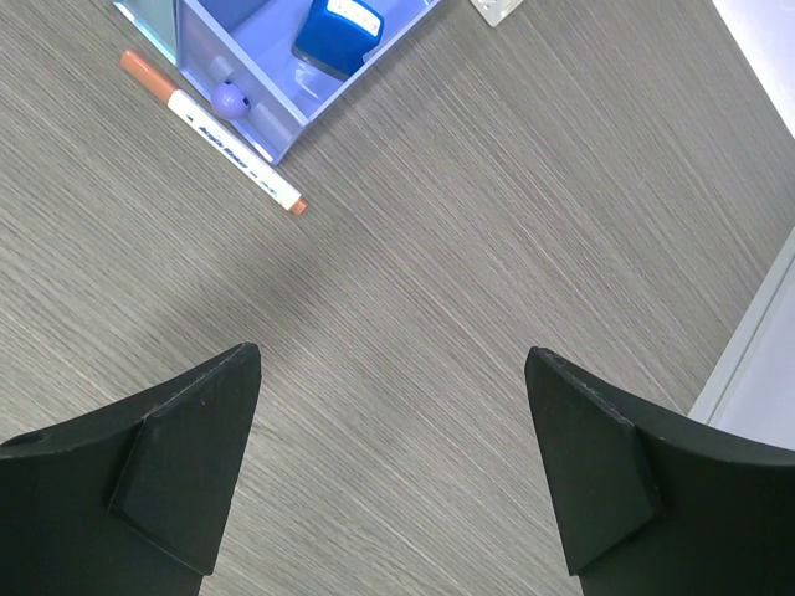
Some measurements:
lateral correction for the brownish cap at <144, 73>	left
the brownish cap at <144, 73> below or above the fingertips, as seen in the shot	above
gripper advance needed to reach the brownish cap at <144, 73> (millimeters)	176
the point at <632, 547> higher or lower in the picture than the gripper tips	lower
